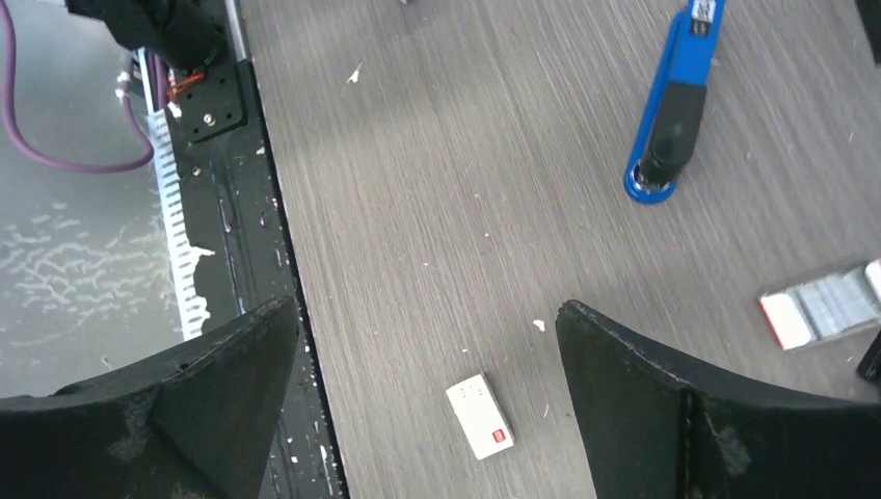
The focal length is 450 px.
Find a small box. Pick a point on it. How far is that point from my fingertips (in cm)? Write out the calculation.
Where the fingertips would meet: at (426, 309), depth ~ 14.9 cm
Small box: at (475, 408), depth ~ 33.8 cm
Ahead = object depth - fingertip depth = 33.8 - 14.9 = 18.9 cm
Right of the fingertips ~ 3.3 cm
Down from the fingertips ~ 9.7 cm
Total distance = sqrt(ahead**2 + right**2 + down**2) = sqrt(18.9**2 + 3.3**2 + 9.7**2) = 21.5 cm
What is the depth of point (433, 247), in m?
0.379
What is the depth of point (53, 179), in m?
0.498
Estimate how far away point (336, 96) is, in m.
0.421
